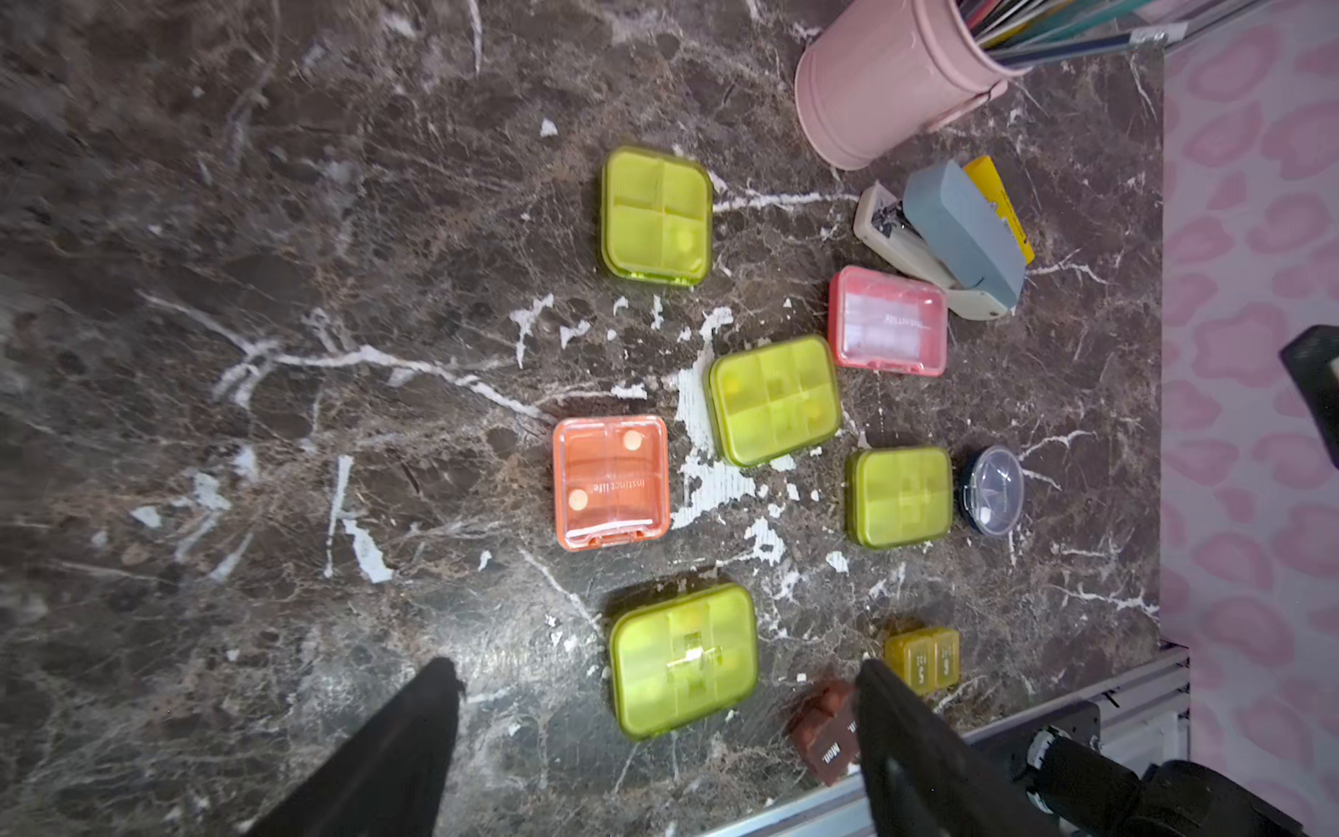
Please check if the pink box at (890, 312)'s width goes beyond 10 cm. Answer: No.
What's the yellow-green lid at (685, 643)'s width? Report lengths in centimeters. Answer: 9
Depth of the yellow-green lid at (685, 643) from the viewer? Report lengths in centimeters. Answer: 28
